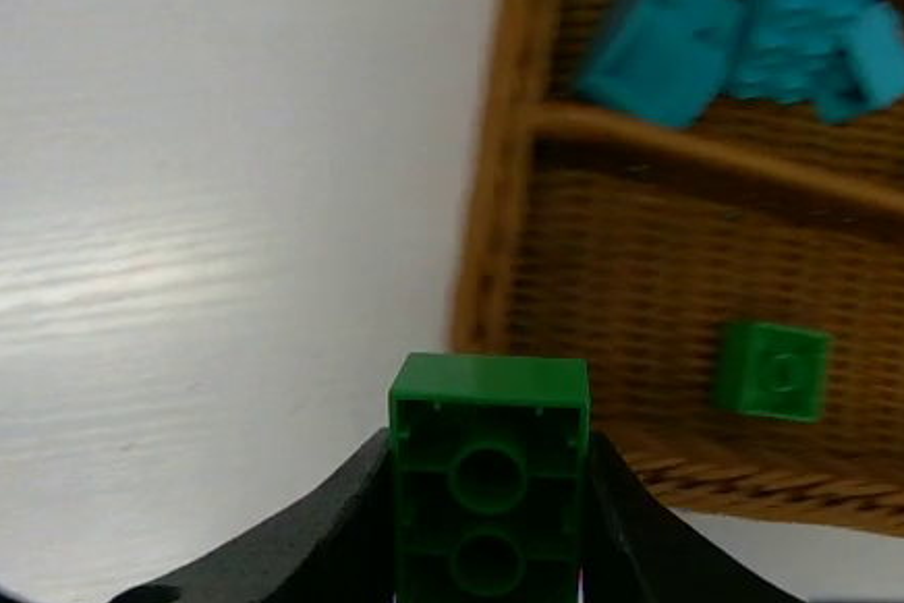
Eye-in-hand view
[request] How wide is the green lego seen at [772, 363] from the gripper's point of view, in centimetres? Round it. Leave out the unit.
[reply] 3
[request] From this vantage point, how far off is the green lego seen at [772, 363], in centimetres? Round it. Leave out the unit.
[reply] 27
